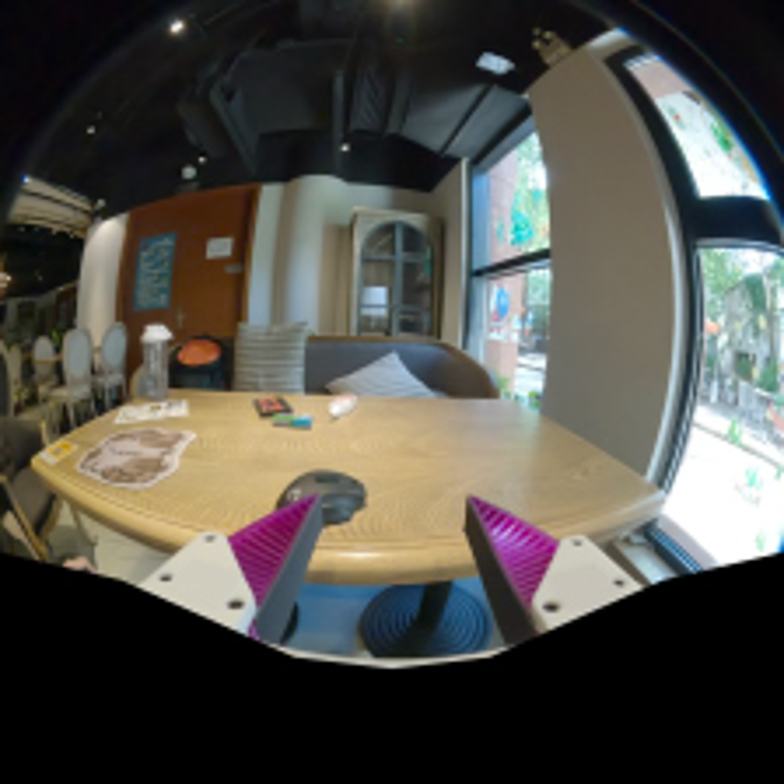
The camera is 9 inches above the table.
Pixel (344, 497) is 1 inch above the table.
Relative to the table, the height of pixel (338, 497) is 1 inch.
